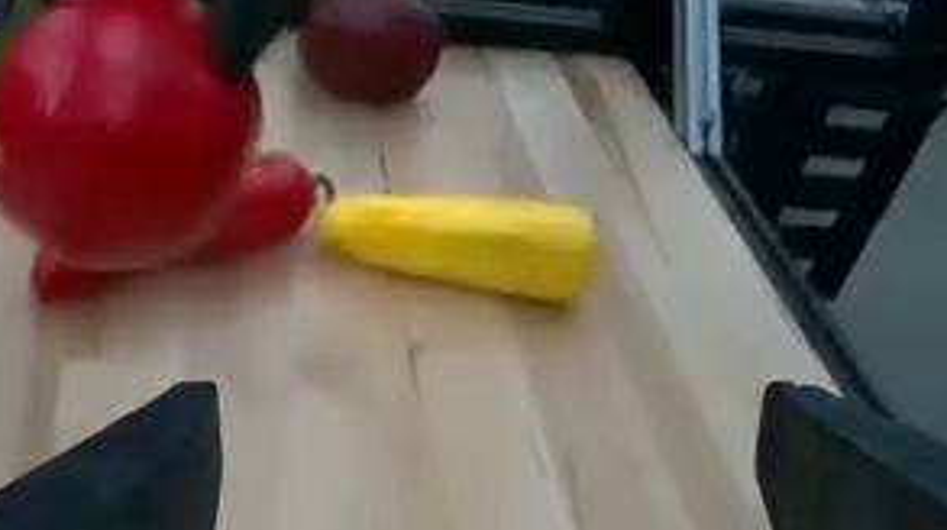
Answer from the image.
Q1. Does a 100 millimetres opening suffice to grasp the tomato located at column 121, row 134 across its width?
A1. Yes

Q2. How far is the fruit located at column 373, row 37 from where the picture was taken?
A2. Roughly 534 millimetres

Q3. Please give distance of the tomato located at column 121, row 134 from the fruit located at column 373, row 37.
A3. Roughly 332 millimetres

Q4. How much distance separates the camera from the tomato located at column 121, row 134?
A4. Roughly 215 millimetres

